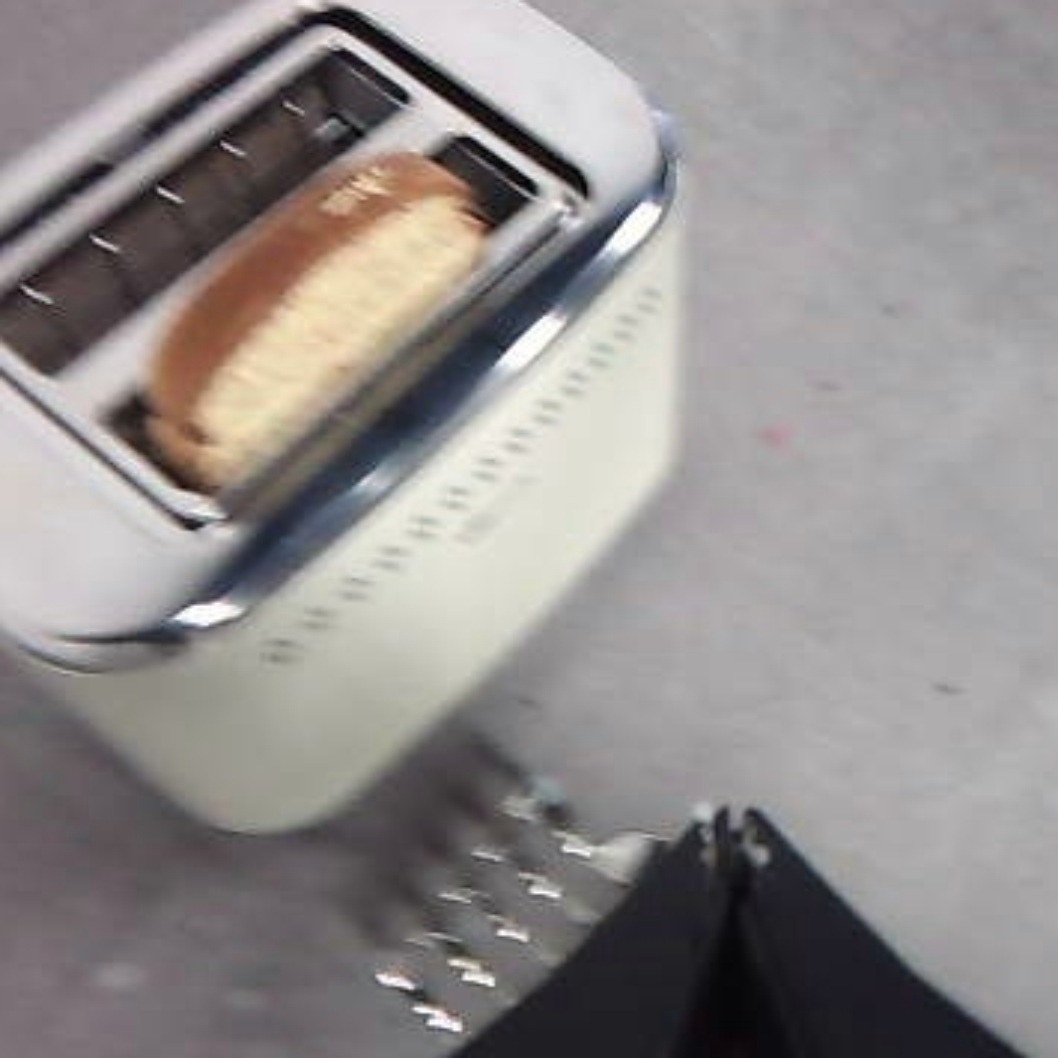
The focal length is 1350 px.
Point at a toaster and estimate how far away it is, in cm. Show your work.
Position in the image: (263, 639)
Opposite edges: (5, 645), (597, 53)
Apparent span = √((597 − 5)² + (645 − 53)²) = 837 px
Physical span ≈ 25.2 cm
Distance from the camera = focal length × physical span ÷ apparent span = 1350 × 25.2 ÷ 837 = 40.6 cm
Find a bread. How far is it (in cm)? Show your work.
Position in the image: (341, 275)
Opposite edges: (152, 446), (451, 177)
Apparent span = √((451 − 152)² + (446 − 177)²) = 402 px
Physical span ≈ 10.8 cm
Distance from the camera = focal length × physical span ÷ apparent span = 1350 × 10.8 ÷ 402 = 36.3 cm
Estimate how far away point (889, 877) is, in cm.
50.9
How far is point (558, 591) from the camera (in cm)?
52.9
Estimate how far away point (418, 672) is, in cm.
46.0
